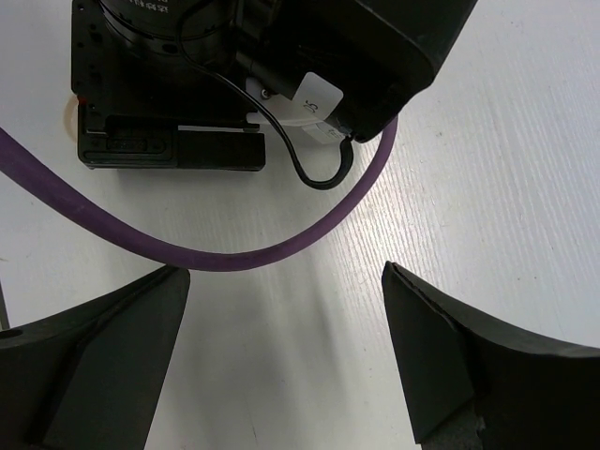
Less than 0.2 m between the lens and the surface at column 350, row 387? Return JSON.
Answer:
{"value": false}
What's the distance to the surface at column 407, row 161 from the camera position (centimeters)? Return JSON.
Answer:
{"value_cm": 26.5}
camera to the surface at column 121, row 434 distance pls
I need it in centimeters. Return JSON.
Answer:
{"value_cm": 9.6}
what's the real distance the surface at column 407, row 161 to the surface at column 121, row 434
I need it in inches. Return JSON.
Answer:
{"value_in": 9.2}
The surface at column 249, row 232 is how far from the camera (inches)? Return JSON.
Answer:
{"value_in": 10.5}
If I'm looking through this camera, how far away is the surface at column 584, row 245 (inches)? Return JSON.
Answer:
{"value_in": 10.2}
